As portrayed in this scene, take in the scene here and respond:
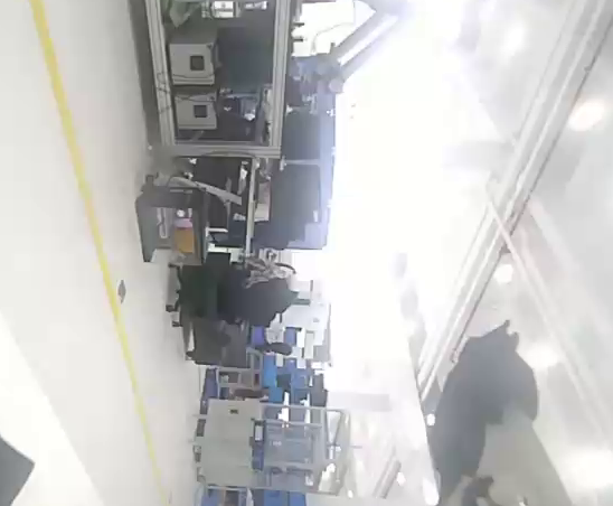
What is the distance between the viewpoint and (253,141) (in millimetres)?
3494

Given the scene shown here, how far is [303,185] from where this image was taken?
390.5 centimetres

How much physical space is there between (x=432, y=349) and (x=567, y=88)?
10.692ft

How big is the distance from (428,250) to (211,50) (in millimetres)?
4598

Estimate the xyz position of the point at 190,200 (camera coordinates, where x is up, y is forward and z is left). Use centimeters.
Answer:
(32.2, 329.8, 80.2)

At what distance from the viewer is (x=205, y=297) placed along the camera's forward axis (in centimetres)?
415.6

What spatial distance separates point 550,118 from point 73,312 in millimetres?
5362

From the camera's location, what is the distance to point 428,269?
703.1 cm

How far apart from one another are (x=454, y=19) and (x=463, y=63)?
501 mm

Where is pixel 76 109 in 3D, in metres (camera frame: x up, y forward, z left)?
(0.612, 2.131, 1.020)

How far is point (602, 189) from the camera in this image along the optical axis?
5.28 meters

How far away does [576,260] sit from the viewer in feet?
18.03

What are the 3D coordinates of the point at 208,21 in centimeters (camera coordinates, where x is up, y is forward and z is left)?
(132.9, 310.7, 62.4)

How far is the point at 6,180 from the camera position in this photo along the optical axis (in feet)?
5.14

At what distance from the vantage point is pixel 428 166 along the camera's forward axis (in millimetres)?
6615

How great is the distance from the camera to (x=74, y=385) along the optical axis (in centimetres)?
211.8
